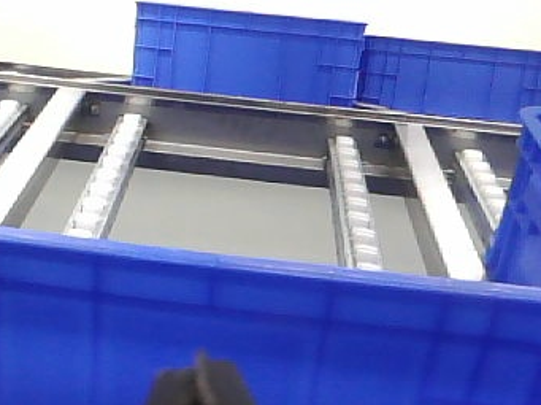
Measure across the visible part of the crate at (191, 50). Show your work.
Physical span ≈ 39.0 cm
Opposite edges: (136, 44), (357, 65)
Span in pixels = √((357 - 136)² + (65 - 44)²) = 222 px
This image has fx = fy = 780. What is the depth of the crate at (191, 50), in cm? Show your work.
Depth = focal length × physical span / span in pixels = 780 × 39.0 / 222 = 137.0 cm
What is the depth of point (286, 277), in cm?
44.3
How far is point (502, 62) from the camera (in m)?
1.609
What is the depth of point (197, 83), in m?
1.386
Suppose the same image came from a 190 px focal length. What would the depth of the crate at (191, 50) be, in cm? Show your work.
Depth = focal length × physical span / span in pixels = 190 × 39.0 / 222 = 33.4 cm
